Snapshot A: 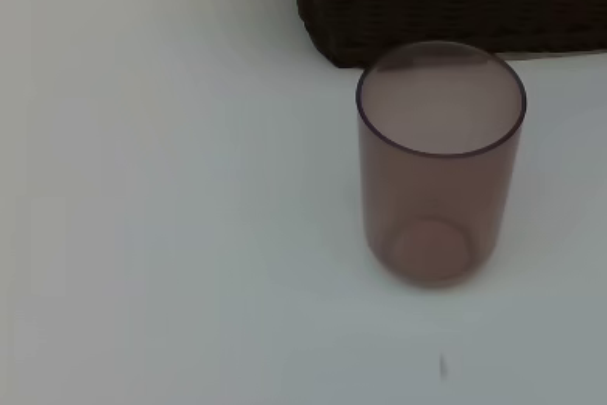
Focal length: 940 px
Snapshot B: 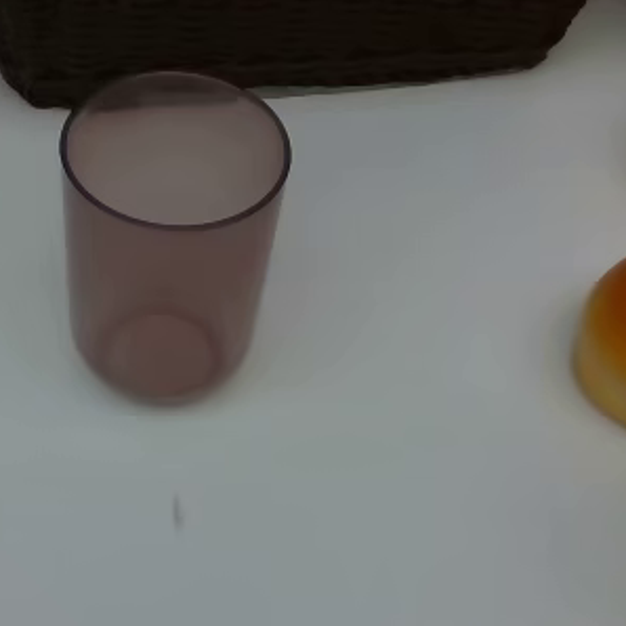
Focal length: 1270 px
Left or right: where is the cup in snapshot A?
right
